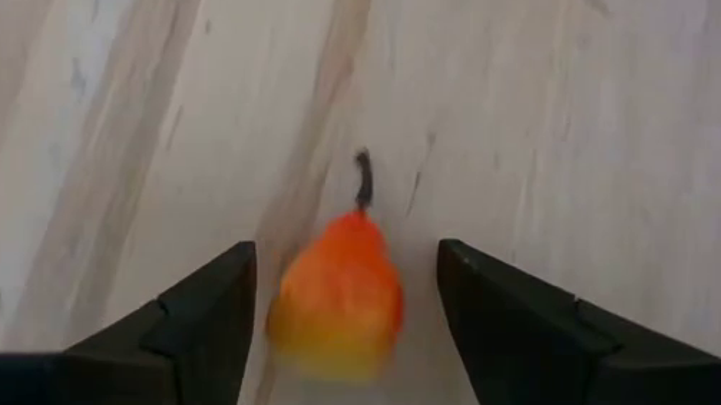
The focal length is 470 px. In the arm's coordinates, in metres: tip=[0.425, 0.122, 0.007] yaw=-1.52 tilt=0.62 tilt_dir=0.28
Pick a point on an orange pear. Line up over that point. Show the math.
Orange pear: at (337, 295)
Spot straight below the gripper: (346, 260)
Offset right in the image ≈ -0.001 m
Offset up in the image ≈ -0.008 m
Image right, in the arm's axes = (cos(yaw), sin(yaw)) = (cos(-1.52), sin(-1.52)) = (0.051, -0.999)
Image up, in the arm's axes = (-sin(yaw), cos(yaw)) = (0.999, 0.051)
Move = offset right * image right + offset up * image up = -0.001 * (0.051, -0.999) + (-0.008) * (0.999, 0.051) = (-0.008, 0.001) m
Target = tip + move = (0.425, 0.122) + (-0.008, 0.001) = (0.417, 0.123) m
Length of the move = sqrt((-0.008)^2 + 0.001^2) = 0.008 m
Lined up before the move (within 0.02 m)? 0.008 < 0.02, so yes
